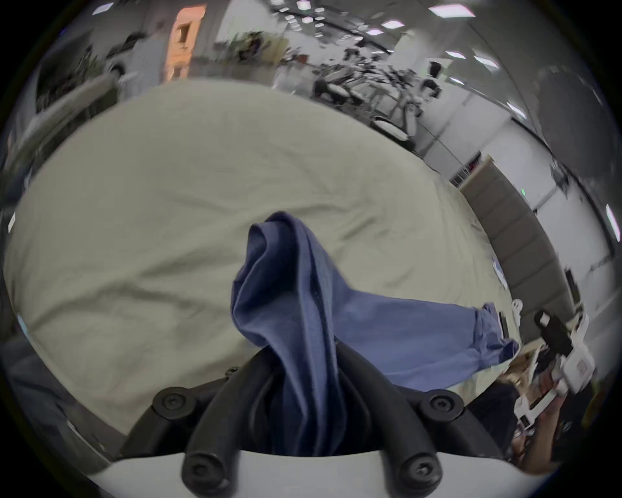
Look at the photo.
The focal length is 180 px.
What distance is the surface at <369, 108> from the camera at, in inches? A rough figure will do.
Around 136 inches.
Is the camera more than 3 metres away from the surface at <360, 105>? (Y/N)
Y.
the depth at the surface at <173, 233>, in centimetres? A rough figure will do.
Around 18 centimetres.
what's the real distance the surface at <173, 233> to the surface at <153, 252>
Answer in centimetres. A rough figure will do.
Around 3 centimetres.
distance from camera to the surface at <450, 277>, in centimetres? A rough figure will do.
Around 35 centimetres.
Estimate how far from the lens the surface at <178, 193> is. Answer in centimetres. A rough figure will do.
Around 21 centimetres.
